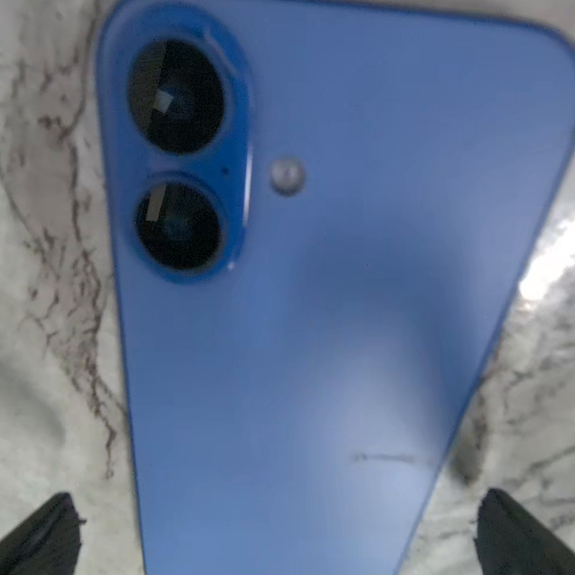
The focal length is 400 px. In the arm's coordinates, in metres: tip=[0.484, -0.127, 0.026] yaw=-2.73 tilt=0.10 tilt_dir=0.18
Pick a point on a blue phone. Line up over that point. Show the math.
Blue phone: at (337, 149)
Spot straight below the gripper: (269, 499)
Offset right in the picture ≈ 0.011 m
Offset up in the picture ≈ 0.078 m
Picture right, in the arm's axes = (cos(yaw), sin(yaw)) = (cos(-2.73), sin(-2.73)) = (-0.916, -0.400)
Picture up, in the arm's axes = (-sin(yaw), cos(yaw)) = (0.400, -0.916)
Move = offset right × picture right + offset up × picture up = 0.011 × (-0.916, -0.400) + 0.078 × (0.400, -0.916) = (0.021, -0.076) m
Goal = tip + move = (0.484, -0.127) + (0.021, -0.076) = (0.505, -0.203) m
Length of the move = √(0.021² + (-0.076)²) = 0.079 m
Lined up before the move (within 0.02 m)? 0.079 ≥ 0.02, so no
